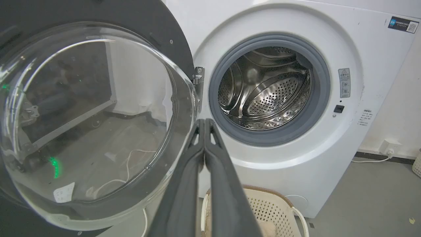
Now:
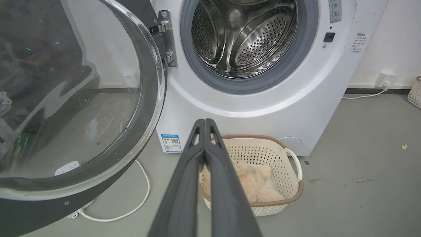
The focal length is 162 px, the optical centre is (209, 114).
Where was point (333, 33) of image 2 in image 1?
[343, 106]
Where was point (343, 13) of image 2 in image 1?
[352, 91]
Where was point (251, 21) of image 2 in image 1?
[266, 80]
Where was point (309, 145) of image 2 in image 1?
[316, 206]
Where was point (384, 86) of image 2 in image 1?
[388, 154]
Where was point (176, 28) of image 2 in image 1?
[207, 82]
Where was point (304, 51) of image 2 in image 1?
[315, 117]
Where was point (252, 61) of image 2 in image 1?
[263, 113]
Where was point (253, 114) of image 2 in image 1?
[263, 166]
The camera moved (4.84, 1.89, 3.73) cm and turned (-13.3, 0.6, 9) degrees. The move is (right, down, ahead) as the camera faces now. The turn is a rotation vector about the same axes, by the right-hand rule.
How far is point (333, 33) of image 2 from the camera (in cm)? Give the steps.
Match in image 1: (343, 106)
Lens distortion: too large to triangulate
Depth: about 38.5 cm
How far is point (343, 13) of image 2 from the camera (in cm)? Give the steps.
Match in image 1: (352, 91)
Lens distortion: too large to triangulate
Depth: about 35.6 cm
